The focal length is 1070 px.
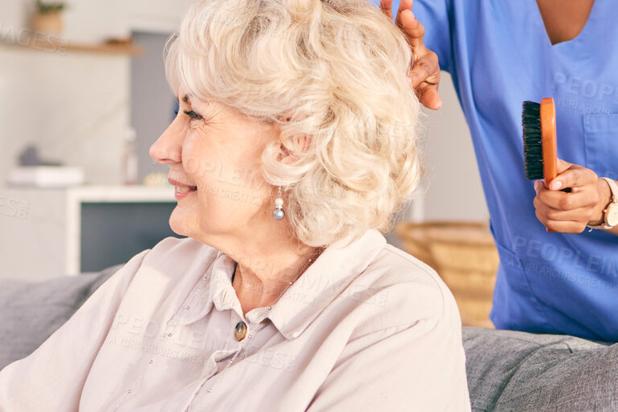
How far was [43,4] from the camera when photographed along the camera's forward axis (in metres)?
7.61

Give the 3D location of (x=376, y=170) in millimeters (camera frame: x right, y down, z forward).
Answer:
(73, -39, 1178)

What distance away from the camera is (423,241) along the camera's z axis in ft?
12.4

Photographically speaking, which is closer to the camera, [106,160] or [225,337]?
[225,337]

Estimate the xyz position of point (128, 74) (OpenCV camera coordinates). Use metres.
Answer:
(-1.43, -1.04, 8.31)

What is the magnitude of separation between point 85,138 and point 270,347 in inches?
284

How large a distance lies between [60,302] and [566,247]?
1044 mm

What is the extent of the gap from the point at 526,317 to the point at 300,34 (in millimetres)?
663

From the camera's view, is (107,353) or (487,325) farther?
(487,325)

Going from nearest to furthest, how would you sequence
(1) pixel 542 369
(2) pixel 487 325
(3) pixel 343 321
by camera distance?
(3) pixel 343 321, (1) pixel 542 369, (2) pixel 487 325

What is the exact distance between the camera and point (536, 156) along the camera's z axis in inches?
52.0

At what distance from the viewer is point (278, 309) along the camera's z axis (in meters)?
1.11

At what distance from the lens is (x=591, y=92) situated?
1472 mm

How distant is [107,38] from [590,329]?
7089 millimetres

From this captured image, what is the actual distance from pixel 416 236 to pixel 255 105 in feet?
8.87

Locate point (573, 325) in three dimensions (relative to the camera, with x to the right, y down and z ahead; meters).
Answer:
(0.38, 0.17, 1.55)

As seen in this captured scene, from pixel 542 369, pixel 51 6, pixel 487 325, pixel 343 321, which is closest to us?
pixel 343 321

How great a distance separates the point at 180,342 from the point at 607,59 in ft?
2.29

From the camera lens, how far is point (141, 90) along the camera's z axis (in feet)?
27.8

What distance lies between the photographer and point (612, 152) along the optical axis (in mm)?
1486

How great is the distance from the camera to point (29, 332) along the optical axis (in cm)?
207

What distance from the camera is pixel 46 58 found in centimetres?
784

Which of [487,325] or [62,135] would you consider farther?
[62,135]
